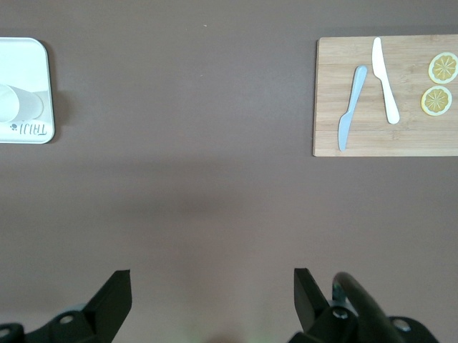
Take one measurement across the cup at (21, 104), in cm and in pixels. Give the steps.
Actual size ≈ 6.3 cm
Opposite edges: (21, 89), (21, 120)
Size in the image = 120 - 89 = 31 px
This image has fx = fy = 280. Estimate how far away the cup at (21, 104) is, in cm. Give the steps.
Distance = focal length * actual size / size in the image = 280 * 6.3 / 31 = 56.9 cm
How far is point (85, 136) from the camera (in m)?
0.61
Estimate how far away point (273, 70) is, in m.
0.57
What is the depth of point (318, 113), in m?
0.57
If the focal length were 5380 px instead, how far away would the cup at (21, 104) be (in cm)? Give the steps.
Distance = focal length * actual size / size in the image = 5380 * 6.3 / 31 = 1093.4 cm
